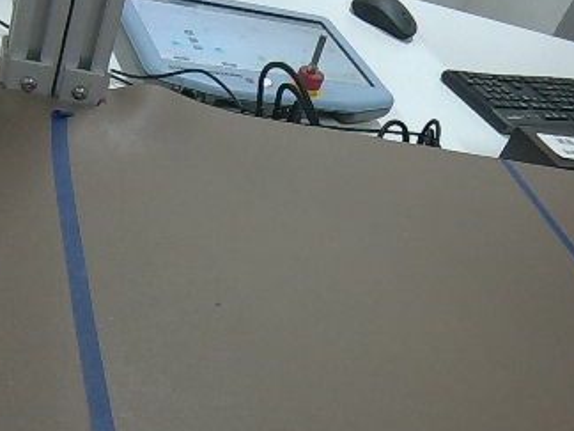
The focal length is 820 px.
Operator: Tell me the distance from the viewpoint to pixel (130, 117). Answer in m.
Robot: 0.569 m
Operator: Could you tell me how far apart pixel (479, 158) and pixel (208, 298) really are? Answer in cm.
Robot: 36.3 cm
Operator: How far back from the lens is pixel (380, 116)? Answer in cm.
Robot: 94.8 cm
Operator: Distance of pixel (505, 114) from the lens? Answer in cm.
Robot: 108.7 cm
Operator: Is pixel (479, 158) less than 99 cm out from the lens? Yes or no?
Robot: yes
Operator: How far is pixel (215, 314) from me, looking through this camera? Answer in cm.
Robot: 44.3 cm
